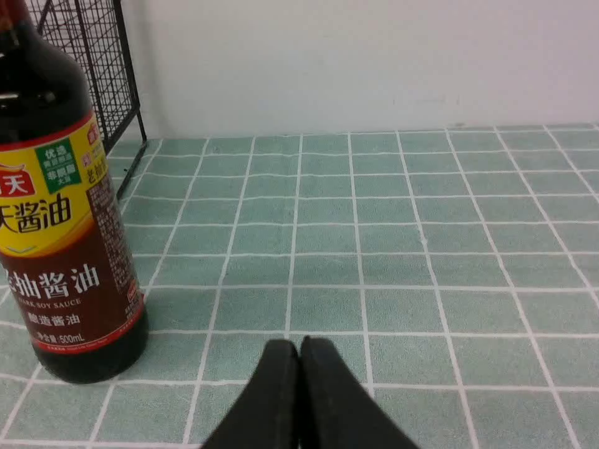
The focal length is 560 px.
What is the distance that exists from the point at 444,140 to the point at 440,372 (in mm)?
301

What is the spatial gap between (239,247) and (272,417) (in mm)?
349

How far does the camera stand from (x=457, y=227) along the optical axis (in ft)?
1.439

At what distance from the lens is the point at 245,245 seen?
431mm

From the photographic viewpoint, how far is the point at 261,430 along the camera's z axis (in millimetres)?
80

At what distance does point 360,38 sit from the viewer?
53.7cm

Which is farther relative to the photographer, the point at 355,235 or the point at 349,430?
the point at 355,235

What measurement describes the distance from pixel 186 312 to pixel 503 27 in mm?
386

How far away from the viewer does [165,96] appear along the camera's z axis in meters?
0.576

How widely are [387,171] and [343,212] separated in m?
0.081

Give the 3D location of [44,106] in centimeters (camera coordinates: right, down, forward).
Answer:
(-10.4, -4.8, 22.9)

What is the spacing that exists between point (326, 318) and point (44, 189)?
0.189m

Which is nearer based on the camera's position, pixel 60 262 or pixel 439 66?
pixel 60 262

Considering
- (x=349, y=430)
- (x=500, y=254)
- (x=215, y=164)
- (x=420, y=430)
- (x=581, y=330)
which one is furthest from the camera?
(x=215, y=164)

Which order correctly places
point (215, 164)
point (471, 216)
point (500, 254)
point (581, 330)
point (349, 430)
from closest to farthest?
point (349, 430) → point (581, 330) → point (500, 254) → point (471, 216) → point (215, 164)

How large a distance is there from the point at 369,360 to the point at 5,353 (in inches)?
8.78

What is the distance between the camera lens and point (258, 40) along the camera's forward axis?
54.0cm

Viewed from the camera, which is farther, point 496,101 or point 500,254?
point 496,101

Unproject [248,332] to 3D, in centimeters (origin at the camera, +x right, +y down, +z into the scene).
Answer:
(-3.2, 6.8, 35.3)

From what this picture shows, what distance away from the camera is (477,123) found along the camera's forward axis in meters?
0.584

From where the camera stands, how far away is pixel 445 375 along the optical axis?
12.57 inches

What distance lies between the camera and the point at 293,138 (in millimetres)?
587

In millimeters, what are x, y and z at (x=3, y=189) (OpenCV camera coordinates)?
(-125, -15, 236)
